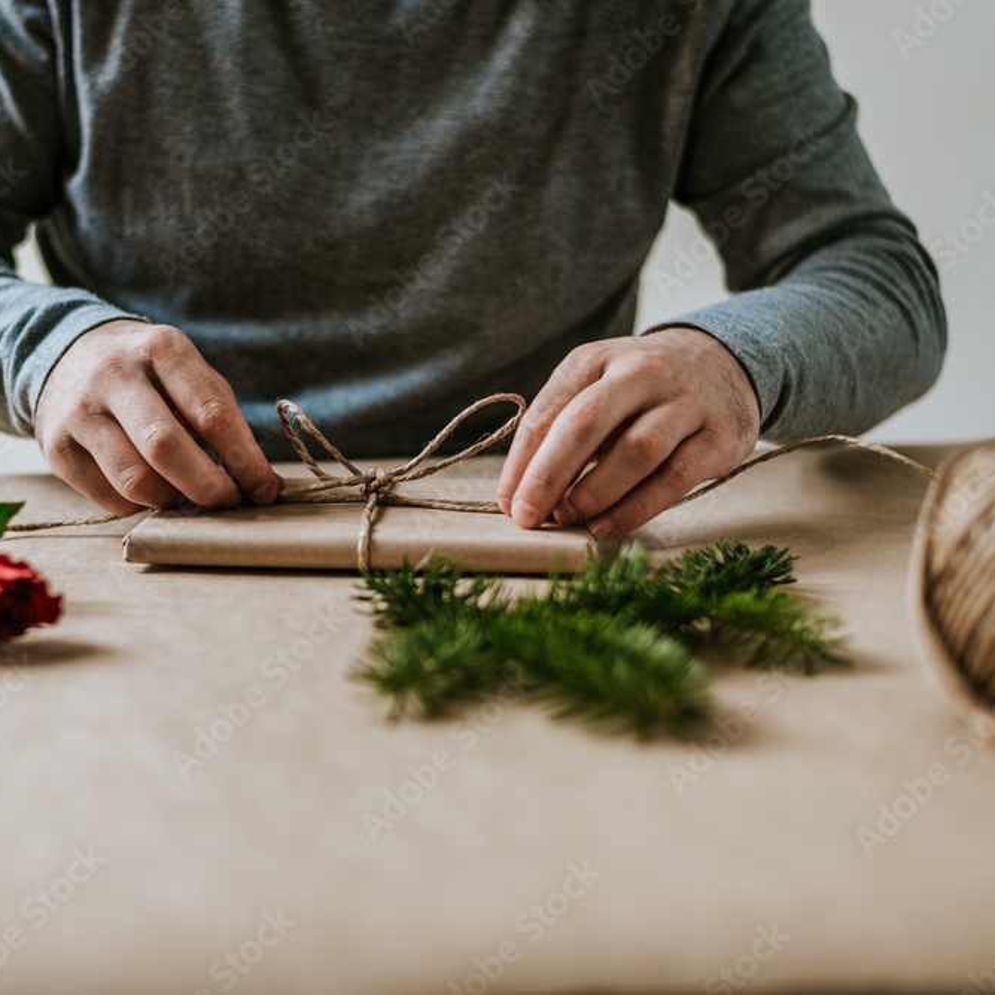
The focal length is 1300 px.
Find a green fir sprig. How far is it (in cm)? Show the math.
Location: (590, 635)
Edges: (371, 648), (831, 621)
Apparent span = sqrt((831 - 371)**2 + (648 - 621)**2) = 461 px
Actual span ~ 19.6 cm
Distance from the camera = focal length * actual span / apparent span = 1300 * 19.6 / 461 = 55.3 cm
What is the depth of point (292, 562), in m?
0.679
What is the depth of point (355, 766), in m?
0.481
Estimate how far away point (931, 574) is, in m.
0.486
